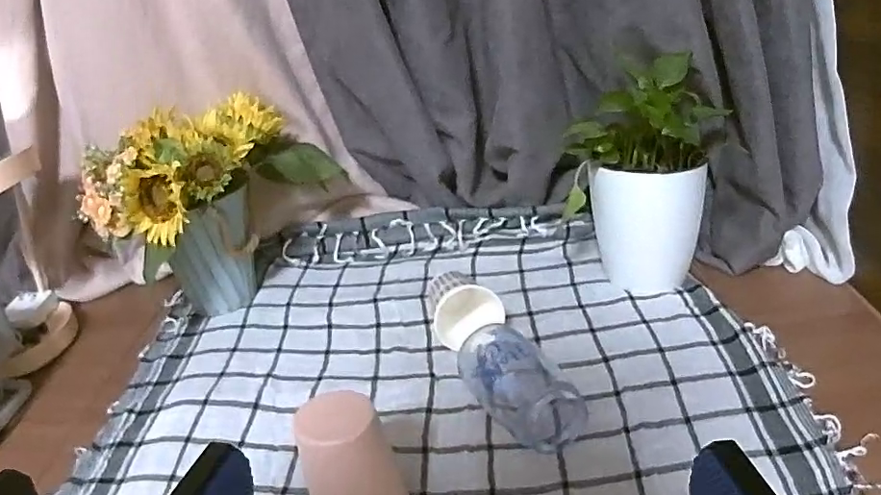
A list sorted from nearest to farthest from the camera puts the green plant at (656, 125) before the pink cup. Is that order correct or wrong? wrong
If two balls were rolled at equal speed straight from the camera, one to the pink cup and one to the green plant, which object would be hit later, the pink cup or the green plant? the green plant
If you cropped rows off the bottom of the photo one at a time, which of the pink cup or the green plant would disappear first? the pink cup
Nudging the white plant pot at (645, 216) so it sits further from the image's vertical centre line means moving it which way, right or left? right
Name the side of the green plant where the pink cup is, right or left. left
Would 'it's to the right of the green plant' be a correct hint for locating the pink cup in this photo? no
